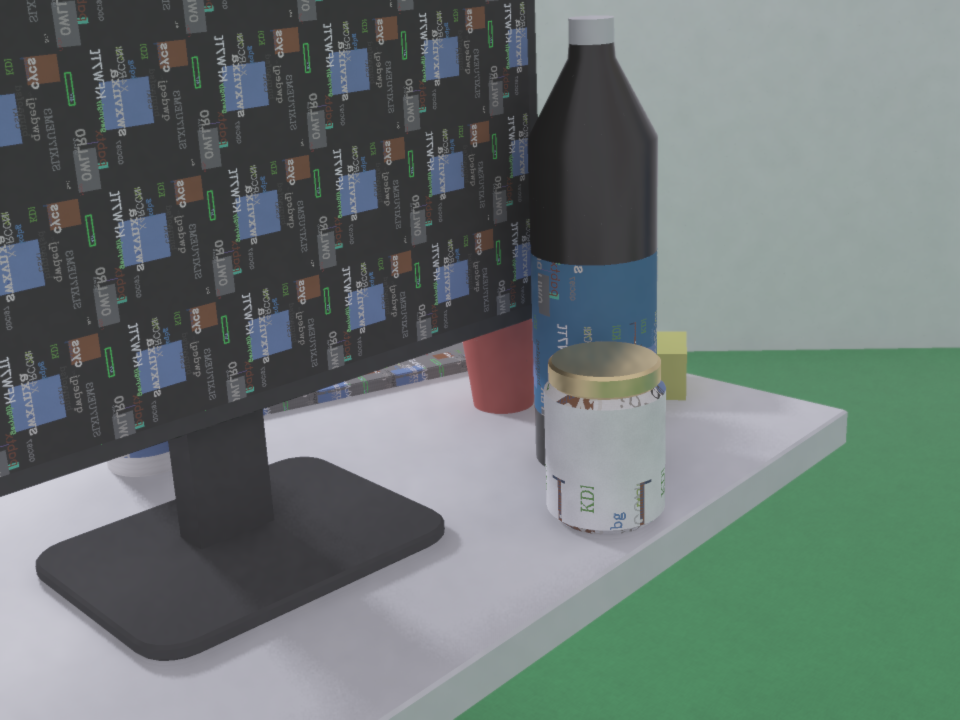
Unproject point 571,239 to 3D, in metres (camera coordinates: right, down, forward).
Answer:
(0.061, -0.080, 0.843)

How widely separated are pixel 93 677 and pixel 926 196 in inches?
132.95

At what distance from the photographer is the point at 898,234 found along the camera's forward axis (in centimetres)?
369.2

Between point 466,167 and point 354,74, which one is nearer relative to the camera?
point 354,74

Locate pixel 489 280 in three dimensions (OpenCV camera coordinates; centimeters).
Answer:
(0.7, -5.7, 90.7)

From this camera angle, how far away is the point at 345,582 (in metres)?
0.765

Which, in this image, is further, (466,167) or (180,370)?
(466,167)

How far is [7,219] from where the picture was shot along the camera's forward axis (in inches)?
25.84

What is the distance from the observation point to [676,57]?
11.704ft

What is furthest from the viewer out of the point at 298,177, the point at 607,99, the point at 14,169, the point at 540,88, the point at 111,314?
the point at 540,88

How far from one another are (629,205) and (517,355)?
0.200 m

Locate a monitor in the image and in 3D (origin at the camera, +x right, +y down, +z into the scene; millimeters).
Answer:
[244, 272], at (-141, -52, 763)

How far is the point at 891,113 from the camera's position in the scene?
3578mm

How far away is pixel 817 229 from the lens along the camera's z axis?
370.3 centimetres

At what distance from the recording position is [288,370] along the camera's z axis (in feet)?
2.630

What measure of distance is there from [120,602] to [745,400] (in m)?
0.520

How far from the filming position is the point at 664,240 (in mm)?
3746

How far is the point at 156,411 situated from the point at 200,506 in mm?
79
